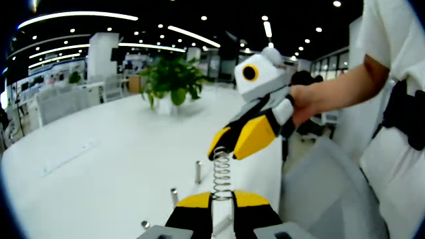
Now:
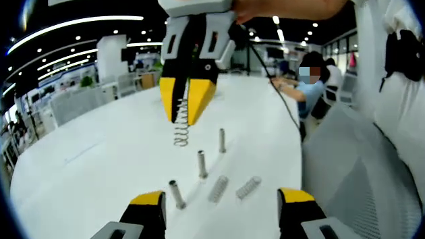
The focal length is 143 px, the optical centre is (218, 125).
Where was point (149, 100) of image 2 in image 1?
[131, 110]
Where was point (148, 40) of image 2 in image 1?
[140, 41]
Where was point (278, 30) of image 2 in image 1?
[270, 43]
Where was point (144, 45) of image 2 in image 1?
[136, 46]
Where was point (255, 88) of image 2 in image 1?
[240, 104]
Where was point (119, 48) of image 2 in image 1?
[110, 47]
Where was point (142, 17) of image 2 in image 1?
[137, 18]
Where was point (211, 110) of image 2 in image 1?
[192, 129]
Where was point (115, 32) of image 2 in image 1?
[109, 29]
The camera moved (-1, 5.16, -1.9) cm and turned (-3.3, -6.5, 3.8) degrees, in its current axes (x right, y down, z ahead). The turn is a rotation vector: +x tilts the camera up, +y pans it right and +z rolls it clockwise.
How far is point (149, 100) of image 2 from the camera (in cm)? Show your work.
Same point in image 1: (131, 110)
Lens distortion: too large to triangulate
Depth ≈ 78.9 cm
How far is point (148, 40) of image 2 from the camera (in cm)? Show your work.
Same point in image 1: (140, 41)
Lens distortion: too large to triangulate
Depth ≈ 456.7 cm
